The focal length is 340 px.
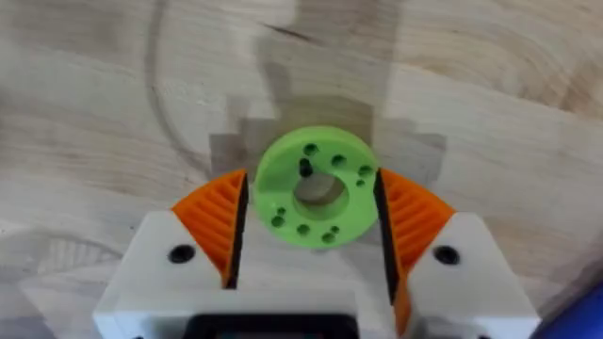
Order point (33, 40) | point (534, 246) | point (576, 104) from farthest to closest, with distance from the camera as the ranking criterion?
point (534, 246) > point (576, 104) > point (33, 40)

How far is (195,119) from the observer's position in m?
0.225

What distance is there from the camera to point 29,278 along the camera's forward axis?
280 mm

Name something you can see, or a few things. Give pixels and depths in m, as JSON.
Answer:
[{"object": "green disc", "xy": [316, 188], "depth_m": 0.247}]

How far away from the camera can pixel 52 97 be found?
21.6 centimetres

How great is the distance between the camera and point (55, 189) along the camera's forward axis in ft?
0.802

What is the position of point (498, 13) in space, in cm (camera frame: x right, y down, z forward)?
(11.4, -8.9, 20.3)

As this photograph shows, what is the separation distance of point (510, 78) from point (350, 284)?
0.197 m

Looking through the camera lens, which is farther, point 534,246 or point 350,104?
point 534,246

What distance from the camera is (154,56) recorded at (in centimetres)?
20.7

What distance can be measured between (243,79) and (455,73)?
133 millimetres

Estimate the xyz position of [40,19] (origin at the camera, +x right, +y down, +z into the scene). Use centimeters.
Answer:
(-15.1, -8.3, 19.7)

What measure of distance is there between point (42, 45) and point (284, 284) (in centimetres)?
23.6

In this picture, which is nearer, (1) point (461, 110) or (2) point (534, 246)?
(1) point (461, 110)

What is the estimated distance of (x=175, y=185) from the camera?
24.5cm

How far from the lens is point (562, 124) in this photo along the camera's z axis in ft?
0.768

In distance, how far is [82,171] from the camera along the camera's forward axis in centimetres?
23.9

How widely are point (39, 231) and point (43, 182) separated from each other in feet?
0.149
